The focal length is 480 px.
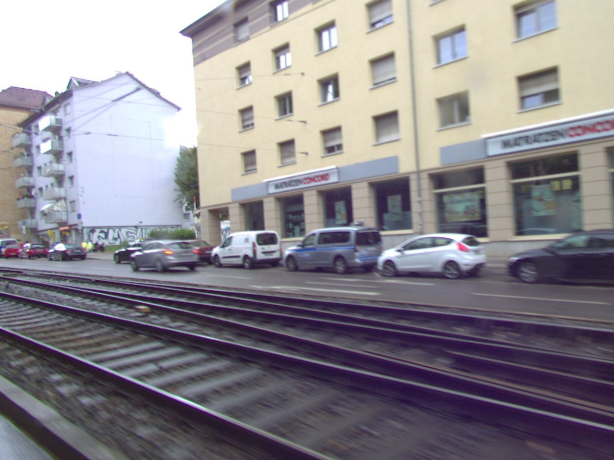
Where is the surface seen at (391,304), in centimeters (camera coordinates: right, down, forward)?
(165, 141, 923)

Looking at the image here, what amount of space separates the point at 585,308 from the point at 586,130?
35.6 feet

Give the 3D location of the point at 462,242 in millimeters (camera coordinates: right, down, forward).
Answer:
(5055, 403, 15113)

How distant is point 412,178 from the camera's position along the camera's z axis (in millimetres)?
22002

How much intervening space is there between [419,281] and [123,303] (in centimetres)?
794

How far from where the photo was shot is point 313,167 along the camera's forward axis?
88.5ft

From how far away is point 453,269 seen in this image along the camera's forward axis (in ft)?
49.6

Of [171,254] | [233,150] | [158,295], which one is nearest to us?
[158,295]

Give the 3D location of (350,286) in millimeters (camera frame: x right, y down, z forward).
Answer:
(1211, 1514, 13246)

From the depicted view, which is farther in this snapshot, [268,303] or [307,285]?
[307,285]

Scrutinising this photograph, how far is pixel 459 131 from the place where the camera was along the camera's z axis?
794 inches

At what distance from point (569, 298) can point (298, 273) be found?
11424 mm

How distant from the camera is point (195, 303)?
10266mm

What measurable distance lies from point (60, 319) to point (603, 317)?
949 cm

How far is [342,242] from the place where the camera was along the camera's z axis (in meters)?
18.4

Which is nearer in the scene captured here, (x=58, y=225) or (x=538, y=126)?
(x=538, y=126)

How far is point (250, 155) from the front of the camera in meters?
31.8

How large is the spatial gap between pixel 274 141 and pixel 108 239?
35.7 m

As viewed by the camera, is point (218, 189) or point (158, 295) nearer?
point (158, 295)

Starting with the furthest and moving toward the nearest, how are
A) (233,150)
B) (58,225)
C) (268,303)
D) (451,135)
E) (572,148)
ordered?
(58,225)
(233,150)
(451,135)
(572,148)
(268,303)

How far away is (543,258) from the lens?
12.8 metres

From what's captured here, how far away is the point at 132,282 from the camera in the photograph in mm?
15347

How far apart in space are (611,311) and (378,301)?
420cm
